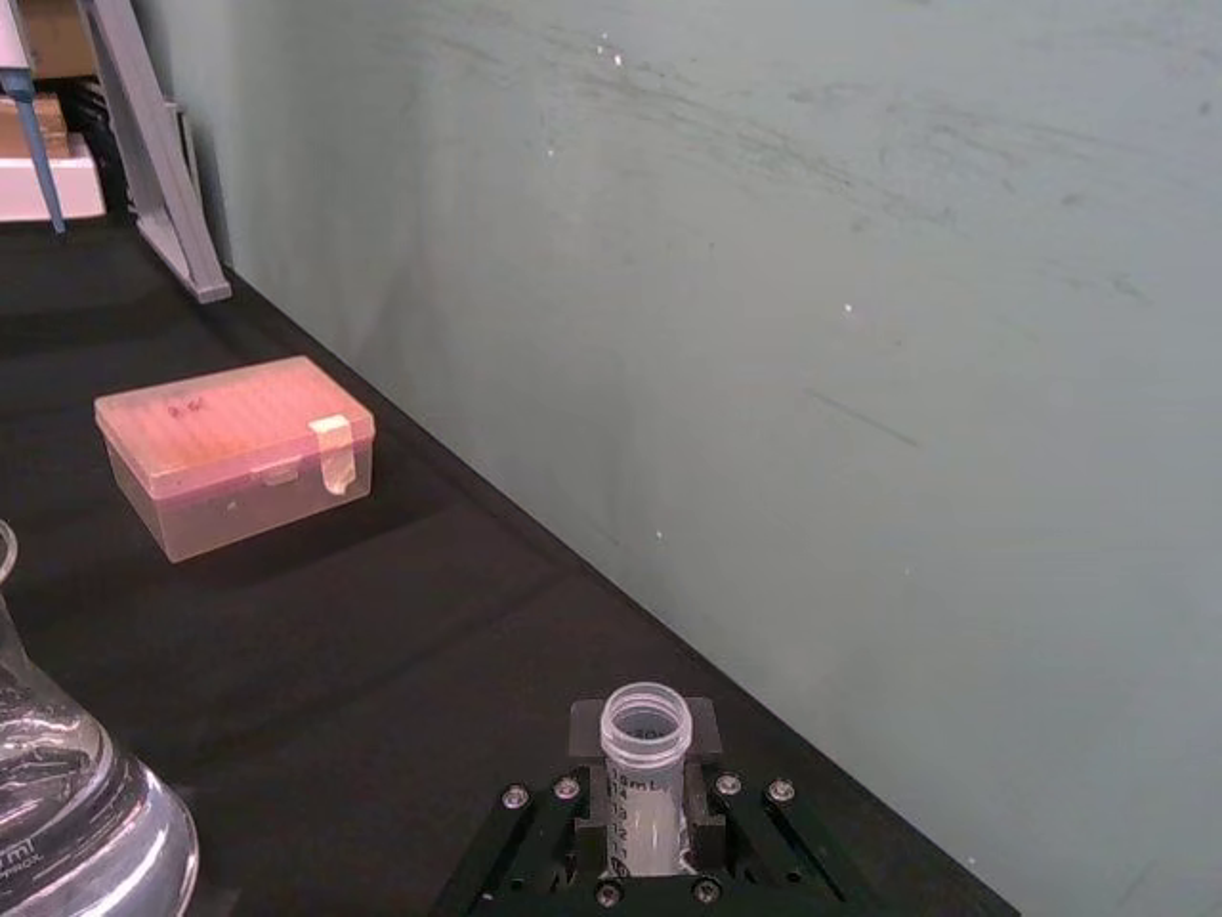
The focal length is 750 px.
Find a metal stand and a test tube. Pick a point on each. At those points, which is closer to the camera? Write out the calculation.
Metal stand: pixel (125, 58), depth ≈ 51.4 cm
Test tube: pixel (646, 717), depth ≈ 15.0 cm
Compare the depths: 15.0 < 51.4
Closer: test tube
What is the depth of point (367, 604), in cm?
39.0
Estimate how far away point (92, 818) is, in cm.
20.7
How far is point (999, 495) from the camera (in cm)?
60.6
